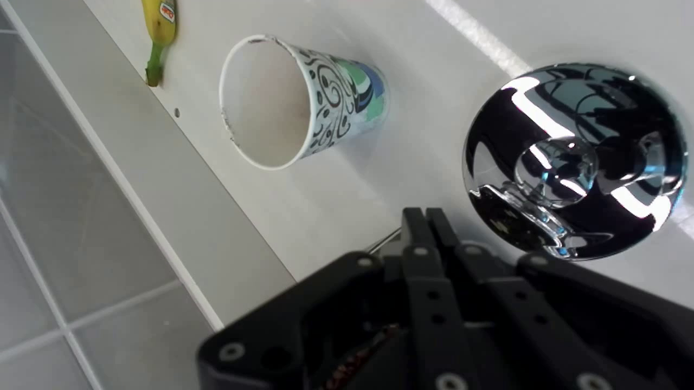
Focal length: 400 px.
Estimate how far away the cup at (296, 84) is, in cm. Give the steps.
Actual span: about 7.8 cm
Edges: (276, 37), (325, 149)
Span in the image = sqrt((325 - 276)^2 + (149 - 37)^2) = 122 px
Distance from the camera = focal length * actual span / span in the image = 400 * 7.8 / 122 = 25.6 cm
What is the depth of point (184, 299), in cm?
39.6
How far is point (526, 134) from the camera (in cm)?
26.7
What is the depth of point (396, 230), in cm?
35.7
